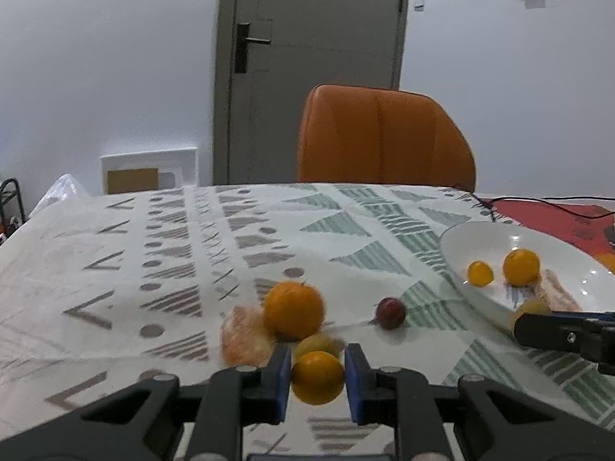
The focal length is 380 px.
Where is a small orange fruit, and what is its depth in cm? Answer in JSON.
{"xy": [294, 307], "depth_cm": 24.8}
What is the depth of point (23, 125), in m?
1.245
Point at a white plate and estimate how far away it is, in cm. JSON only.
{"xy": [466, 242], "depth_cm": 36.6}
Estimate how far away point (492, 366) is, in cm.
24.3
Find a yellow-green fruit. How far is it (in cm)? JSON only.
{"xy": [319, 341], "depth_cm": 22.8}
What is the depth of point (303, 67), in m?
1.542
